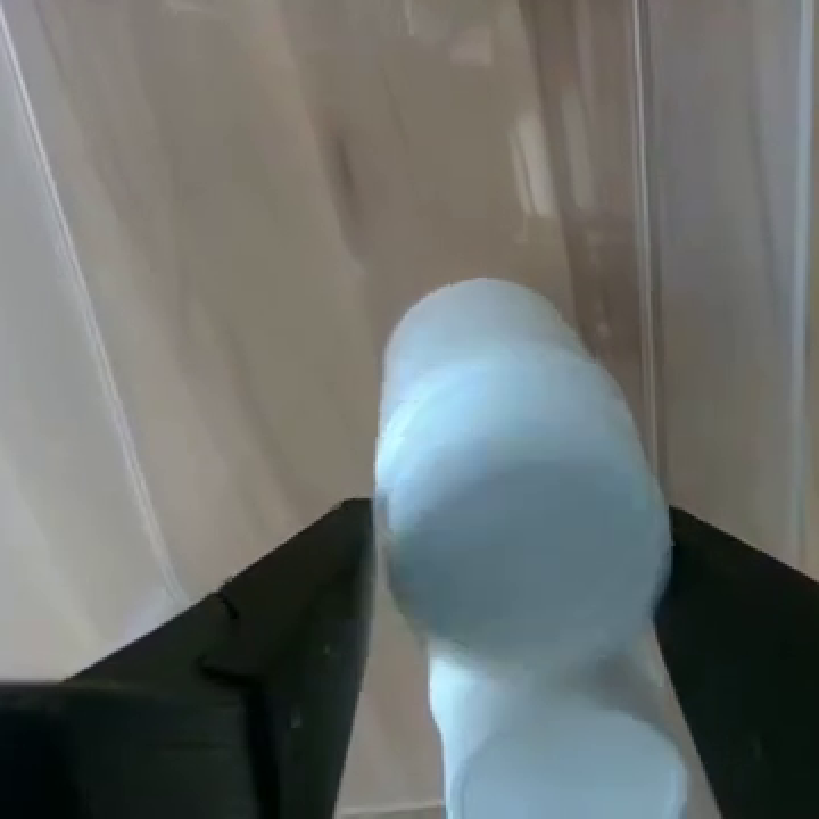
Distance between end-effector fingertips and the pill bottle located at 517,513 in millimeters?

22 mm.

